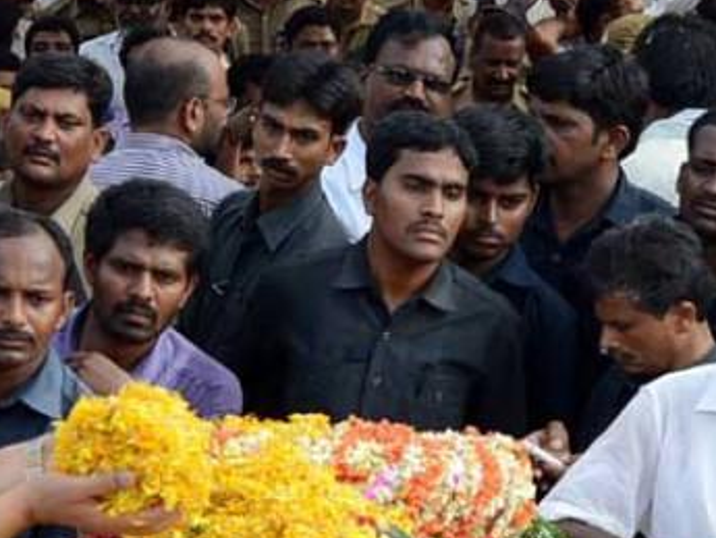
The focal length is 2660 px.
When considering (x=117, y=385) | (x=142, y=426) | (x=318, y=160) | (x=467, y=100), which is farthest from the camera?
(x=467, y=100)

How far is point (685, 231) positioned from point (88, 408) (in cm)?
213

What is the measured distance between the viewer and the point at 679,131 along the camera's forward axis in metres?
9.16

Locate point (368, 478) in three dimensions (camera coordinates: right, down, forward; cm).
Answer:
(2, 40, 512)

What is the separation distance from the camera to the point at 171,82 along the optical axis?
8.48 m

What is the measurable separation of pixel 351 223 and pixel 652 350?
2143mm

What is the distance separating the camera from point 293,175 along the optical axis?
7.76 meters

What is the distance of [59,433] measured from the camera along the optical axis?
4.76m

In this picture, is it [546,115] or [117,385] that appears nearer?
[117,385]

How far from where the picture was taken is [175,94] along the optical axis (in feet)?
27.8

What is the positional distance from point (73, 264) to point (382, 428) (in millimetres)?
1734

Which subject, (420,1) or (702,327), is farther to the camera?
(420,1)

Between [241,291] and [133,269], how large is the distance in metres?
1.04

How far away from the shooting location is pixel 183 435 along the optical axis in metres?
4.67

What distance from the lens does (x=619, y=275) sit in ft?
20.5

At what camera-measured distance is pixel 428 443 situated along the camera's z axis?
17.3ft

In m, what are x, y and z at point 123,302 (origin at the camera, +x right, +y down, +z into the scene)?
(-0.57, 0.08, 6.49)

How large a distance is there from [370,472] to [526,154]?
7.58ft

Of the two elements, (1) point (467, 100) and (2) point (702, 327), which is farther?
(1) point (467, 100)

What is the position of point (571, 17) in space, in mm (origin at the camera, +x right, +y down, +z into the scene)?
(992, -1166, 12445)

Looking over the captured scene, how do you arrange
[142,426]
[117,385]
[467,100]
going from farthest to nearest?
1. [467,100]
2. [117,385]
3. [142,426]

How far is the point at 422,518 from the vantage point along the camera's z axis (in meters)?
5.15

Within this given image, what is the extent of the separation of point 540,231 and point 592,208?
0.17 meters
